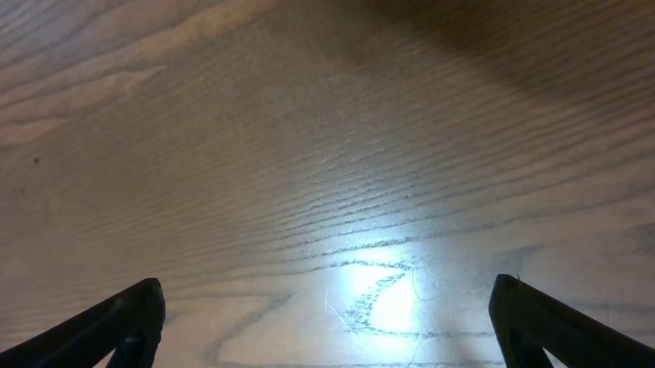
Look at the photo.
The depth of the point at (133, 310) is 80 mm.
Taking depth into account, the point at (595, 200) and the point at (405, 61) are 125 mm apart.
When the point at (246, 83) and the point at (595, 200) are compared by distance to the camera, the closer is the point at (595, 200).
